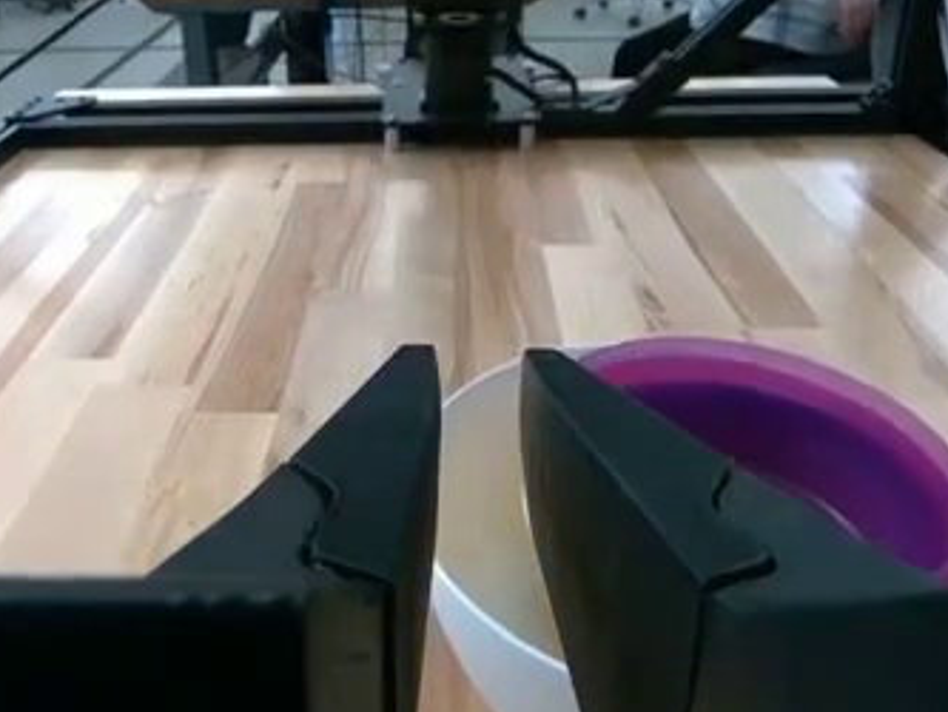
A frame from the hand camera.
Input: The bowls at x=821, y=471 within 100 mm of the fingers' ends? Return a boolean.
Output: false
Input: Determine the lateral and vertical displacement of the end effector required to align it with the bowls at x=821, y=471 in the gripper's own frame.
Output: right 120 mm and down 108 mm
